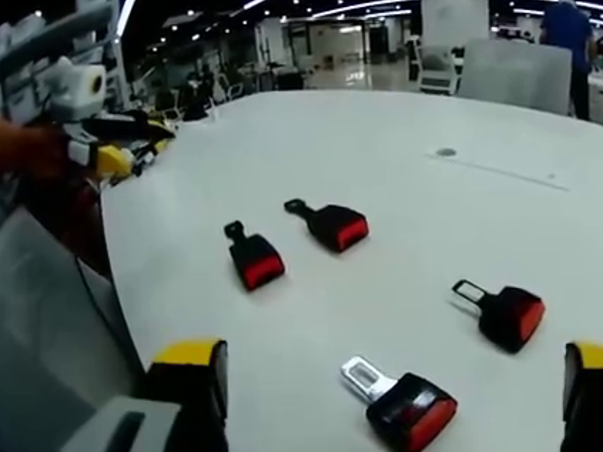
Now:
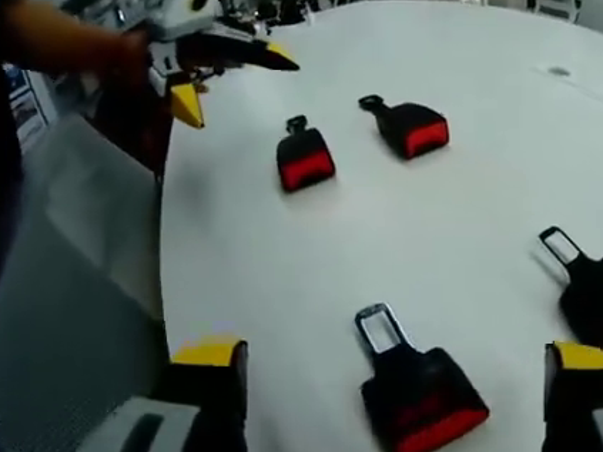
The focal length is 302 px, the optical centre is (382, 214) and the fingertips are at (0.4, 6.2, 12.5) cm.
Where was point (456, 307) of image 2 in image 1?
[408, 347]
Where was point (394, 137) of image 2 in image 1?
[324, 235]
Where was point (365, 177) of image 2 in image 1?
[309, 270]
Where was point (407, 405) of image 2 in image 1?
[403, 408]
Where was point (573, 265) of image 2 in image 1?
[482, 302]
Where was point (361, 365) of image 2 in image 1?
[355, 405]
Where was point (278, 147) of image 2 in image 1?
[231, 254]
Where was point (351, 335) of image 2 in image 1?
[340, 386]
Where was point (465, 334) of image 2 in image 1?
[420, 362]
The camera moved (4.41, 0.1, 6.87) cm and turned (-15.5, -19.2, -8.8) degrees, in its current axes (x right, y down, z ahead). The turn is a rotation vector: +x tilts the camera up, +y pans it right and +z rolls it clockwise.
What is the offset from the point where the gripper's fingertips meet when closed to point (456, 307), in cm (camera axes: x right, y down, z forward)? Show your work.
Match in image 1: (408, 347)
Lens distortion: too large to triangulate
Depth ≈ 16.8 cm
Right of the camera ≈ 4.4 cm
Down from the camera ≈ 5.5 cm
Offset = (right, down, depth) - fingertips = (4.4, 5.5, 16.8) - (0.4, 6.2, 12.5) = (4.0, -0.7, 4.3) cm
Between the fingers? no
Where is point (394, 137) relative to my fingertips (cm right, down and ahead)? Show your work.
Match in image 1: (324, 235)
Lens distortion: small
Corrected for the turn = (324, 235) rotated by (15.5, 19.2, 8.8) degrees = (430, 151)
Parallax in x = 430 - 394 = 36 px
Pixels from centre = 430 - 382 = 48 px
Depth = (focal length × move right - pixels from centre × move ahead) / parallax = (302 × 4.41 - 48 × 6.87) / 36 = (1331.82 - 329.76) / 36 = 1002.06 / 36 = 27.8 cm
Right of the camera ≈ 1.1 cm
Down from the camera ≈ -7.3 cm
Offset = (right, down, depth) - fingertips = (1.1, -7.3, 27.8) - (0.4, 6.2, 12.5) = (0.7, -13.5, 15.3) cm
Between the fingers? no
